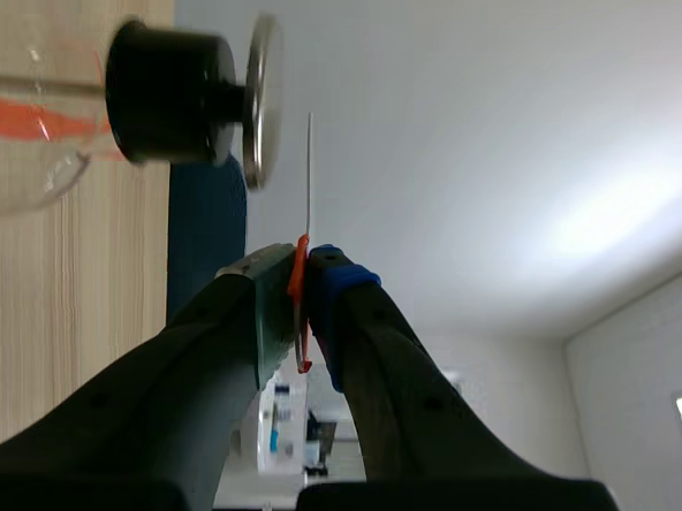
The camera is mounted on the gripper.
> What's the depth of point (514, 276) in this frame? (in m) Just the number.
2.08
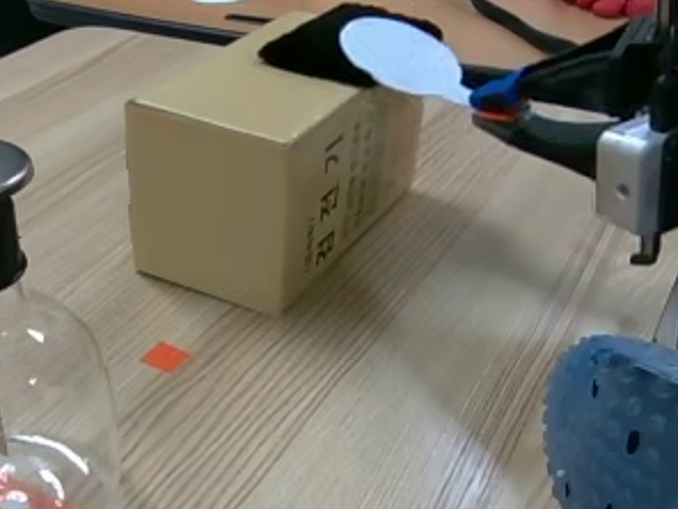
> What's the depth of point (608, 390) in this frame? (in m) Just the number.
0.11
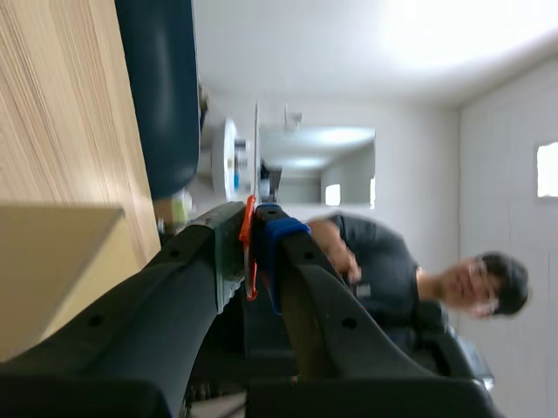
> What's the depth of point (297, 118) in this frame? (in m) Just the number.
2.69
